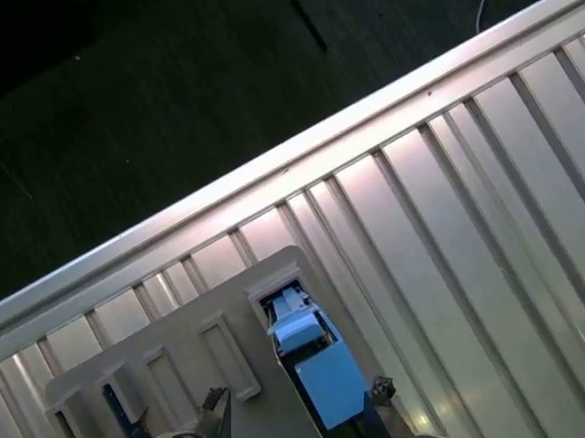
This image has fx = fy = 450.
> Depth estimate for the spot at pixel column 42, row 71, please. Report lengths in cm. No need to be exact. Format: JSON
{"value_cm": 105}
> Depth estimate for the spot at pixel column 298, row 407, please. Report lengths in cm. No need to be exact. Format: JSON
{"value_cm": 32}
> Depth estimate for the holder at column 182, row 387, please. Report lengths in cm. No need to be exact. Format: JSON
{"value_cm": 30}
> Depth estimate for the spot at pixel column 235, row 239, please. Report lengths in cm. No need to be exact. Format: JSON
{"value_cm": 33}
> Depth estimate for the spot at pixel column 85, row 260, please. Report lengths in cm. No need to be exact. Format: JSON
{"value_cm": 31}
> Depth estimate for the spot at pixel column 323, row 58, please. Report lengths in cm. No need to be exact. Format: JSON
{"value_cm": 109}
